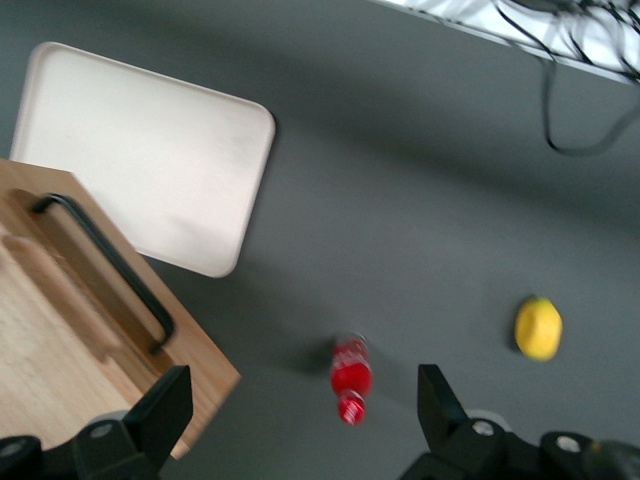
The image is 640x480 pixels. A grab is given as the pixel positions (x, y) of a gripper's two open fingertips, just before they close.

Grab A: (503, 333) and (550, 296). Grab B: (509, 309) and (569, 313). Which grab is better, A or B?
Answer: B

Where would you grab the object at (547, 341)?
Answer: [[509, 342], [558, 307]]

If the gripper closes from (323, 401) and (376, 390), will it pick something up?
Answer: Yes

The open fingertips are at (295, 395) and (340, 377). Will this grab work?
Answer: No

